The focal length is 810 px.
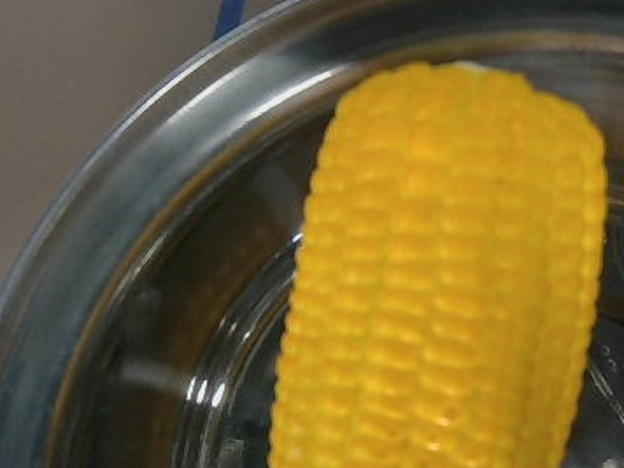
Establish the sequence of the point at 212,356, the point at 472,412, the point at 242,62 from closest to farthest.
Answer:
1. the point at 472,412
2. the point at 242,62
3. the point at 212,356

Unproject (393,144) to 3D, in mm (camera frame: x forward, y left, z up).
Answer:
(134, -13, 15)

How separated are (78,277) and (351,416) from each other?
0.085m

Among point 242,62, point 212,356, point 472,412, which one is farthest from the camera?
point 212,356

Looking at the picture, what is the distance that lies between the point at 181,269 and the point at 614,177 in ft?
0.376

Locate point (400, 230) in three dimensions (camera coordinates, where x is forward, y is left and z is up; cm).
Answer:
(13.1, -1.4, 0.1)

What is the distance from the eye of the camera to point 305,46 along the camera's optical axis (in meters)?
0.181

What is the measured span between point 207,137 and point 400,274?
0.073 meters

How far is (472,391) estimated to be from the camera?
0.413 feet

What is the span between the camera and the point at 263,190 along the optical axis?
20.3 centimetres

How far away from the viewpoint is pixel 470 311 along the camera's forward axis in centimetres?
12.7

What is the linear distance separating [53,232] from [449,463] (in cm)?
10.6

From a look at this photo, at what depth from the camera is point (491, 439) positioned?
4.94 inches

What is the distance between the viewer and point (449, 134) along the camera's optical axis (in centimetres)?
13.3

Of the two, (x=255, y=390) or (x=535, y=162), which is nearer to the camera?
(x=535, y=162)

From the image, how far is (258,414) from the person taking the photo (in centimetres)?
24.4

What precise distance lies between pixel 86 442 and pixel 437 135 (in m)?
0.117

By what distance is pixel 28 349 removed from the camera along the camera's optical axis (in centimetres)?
18.2

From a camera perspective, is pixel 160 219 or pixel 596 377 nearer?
pixel 160 219

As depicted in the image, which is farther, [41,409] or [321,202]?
[41,409]

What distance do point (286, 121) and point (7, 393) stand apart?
88 mm

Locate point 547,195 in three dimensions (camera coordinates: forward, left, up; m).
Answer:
(0.131, -0.038, 0.006)

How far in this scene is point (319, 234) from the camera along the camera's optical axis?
138 millimetres
